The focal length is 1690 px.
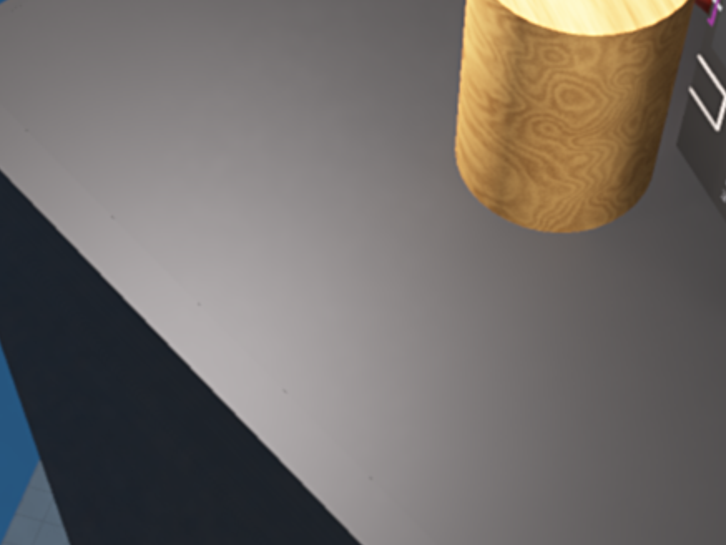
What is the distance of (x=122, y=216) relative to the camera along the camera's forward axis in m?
0.420

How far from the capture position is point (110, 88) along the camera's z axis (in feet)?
1.452

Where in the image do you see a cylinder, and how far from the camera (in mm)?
(572,50), 361 mm

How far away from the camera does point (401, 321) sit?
0.402 m

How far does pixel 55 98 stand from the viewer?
1.445 feet

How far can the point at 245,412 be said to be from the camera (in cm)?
38.8

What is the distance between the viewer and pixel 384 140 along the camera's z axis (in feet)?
1.421

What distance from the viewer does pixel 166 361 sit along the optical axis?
1.340ft

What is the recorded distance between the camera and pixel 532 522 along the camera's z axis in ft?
1.224
